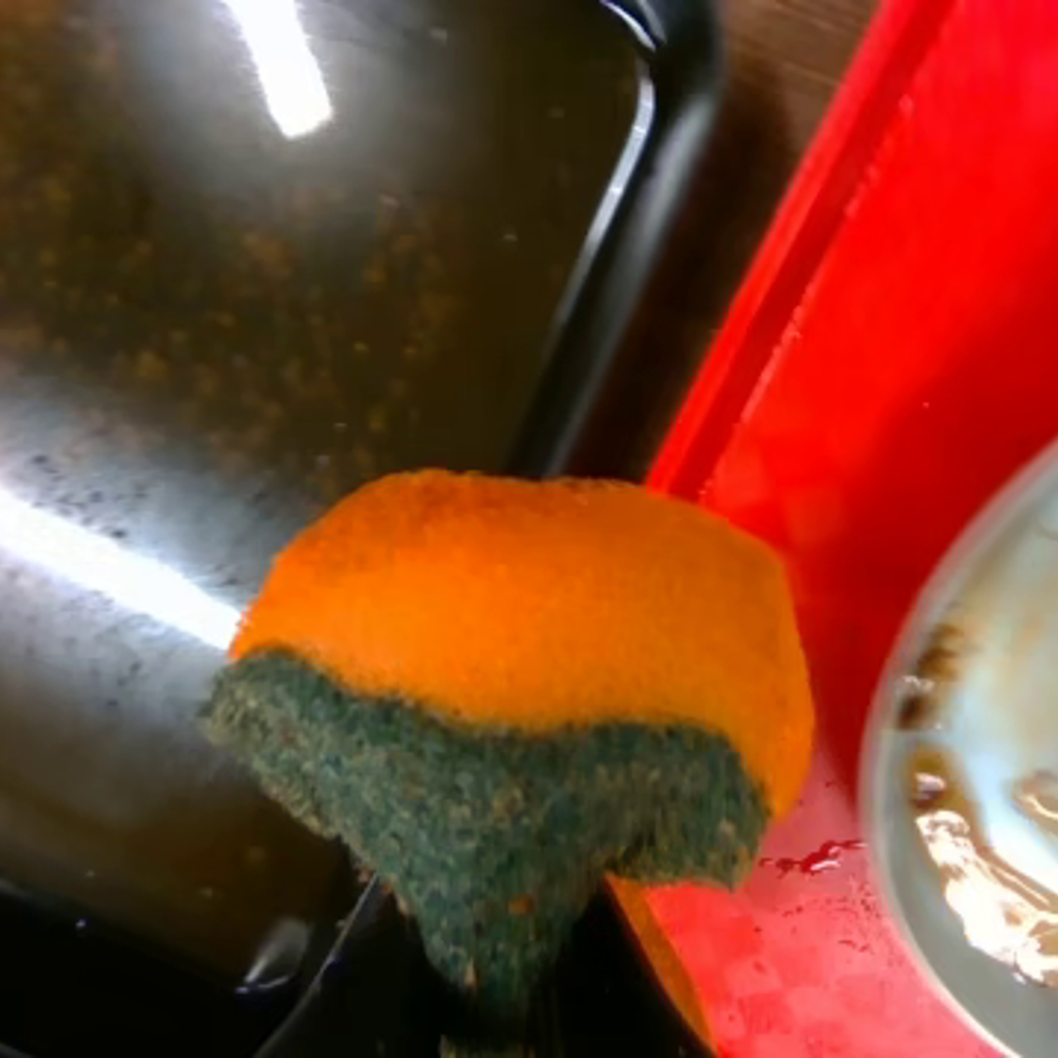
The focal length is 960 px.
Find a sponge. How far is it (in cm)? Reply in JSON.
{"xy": [509, 692], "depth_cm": 7.2}
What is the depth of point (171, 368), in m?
0.21
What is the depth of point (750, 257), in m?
0.19
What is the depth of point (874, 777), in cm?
21.5
